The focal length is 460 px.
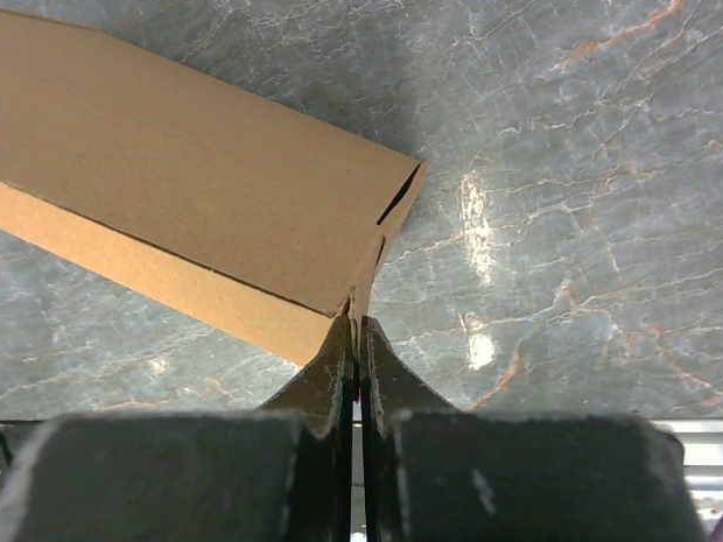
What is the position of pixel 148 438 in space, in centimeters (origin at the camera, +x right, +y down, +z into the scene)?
(-1.5, 1.2, 3.3)

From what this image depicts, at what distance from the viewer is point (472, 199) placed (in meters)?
0.330

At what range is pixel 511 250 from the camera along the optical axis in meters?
0.336

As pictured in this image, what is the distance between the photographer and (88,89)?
0.211m

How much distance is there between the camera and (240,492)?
31 mm

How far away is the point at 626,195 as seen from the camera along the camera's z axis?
0.315 m

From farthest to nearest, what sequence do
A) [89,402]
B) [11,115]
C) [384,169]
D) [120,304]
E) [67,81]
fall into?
[89,402] > [120,304] > [384,169] > [67,81] > [11,115]

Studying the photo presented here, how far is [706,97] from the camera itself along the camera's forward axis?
0.964 feet

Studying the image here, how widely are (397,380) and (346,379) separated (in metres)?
0.011

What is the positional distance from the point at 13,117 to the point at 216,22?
19.2 cm

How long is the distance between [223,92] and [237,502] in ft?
1.023

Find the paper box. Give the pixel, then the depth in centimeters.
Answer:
(190, 178), 17.7 centimeters

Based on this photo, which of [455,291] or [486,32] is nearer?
[486,32]

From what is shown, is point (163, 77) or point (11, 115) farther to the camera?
point (163, 77)

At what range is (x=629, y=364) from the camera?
0.345 m

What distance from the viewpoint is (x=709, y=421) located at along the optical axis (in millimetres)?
348

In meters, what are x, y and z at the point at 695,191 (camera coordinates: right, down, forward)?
(0.229, -0.054, 0.309)

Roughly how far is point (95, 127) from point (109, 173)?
0.117 ft
